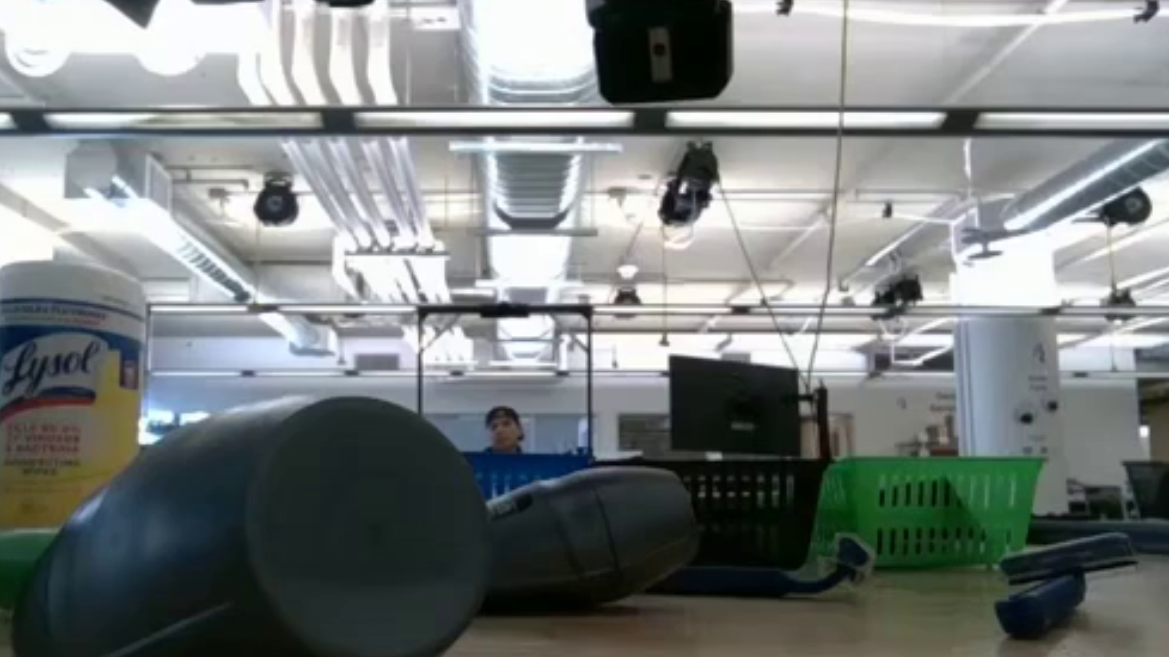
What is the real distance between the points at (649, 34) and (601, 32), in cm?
2.4
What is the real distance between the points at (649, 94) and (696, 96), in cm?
2.2
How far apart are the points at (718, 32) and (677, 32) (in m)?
0.028
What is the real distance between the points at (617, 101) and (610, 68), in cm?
1.6
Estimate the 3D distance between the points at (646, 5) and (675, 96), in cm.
4.3
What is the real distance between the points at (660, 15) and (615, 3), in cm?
2.1
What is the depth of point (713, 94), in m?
0.356
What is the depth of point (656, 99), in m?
0.367
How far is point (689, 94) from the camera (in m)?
0.360
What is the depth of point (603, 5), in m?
0.341
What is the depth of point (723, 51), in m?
0.343
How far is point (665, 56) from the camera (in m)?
0.359
